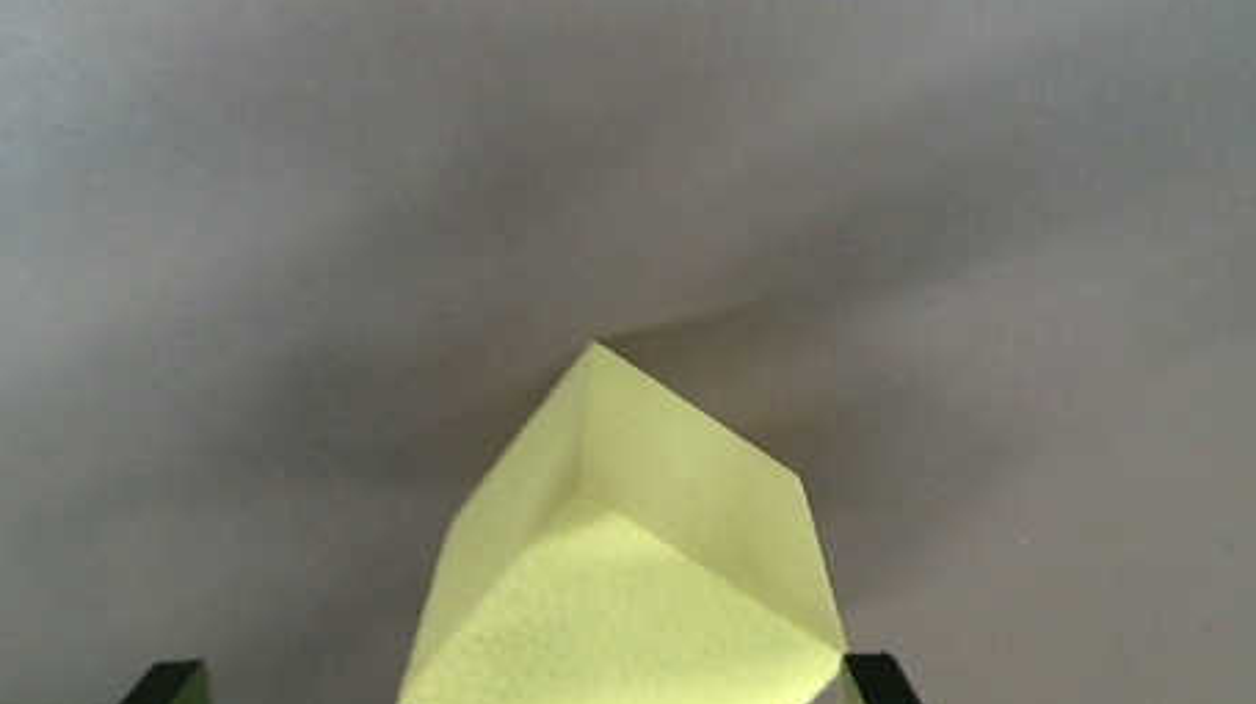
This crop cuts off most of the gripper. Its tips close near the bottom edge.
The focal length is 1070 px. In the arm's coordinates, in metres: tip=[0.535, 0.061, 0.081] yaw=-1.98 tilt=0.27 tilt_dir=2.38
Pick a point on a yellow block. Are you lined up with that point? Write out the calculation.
Yellow block: pixel (622, 641)
Going straight down, the gripper lands at: (549, 573)
Offset right in the image ~ 0.012 m
Offset up in the image ~ -0.013 m
Image right, in the arm's axes = (cos(yaw), sin(yaw)) = (cos(-1.98), sin(-1.98)) = (-0.398, -0.917)
Image up, in the arm's axes = (-sin(yaw), cos(yaw)) = (0.917, -0.398)
Move = offset right * image right + offset up * image up = 0.012 * (-0.398, -0.917) + (-0.013) * (0.917, -0.398) = (-0.017, -0.006) m
Goal = tip + move = (0.535, 0.061) + (-0.017, -0.006) = (0.518, 0.055) m
Distance to move = sqrt((-0.017)**2 + (-0.006)**2) = 0.018 m
Lined up (within 0.02 m)? 0.018 < 0.02, so yes
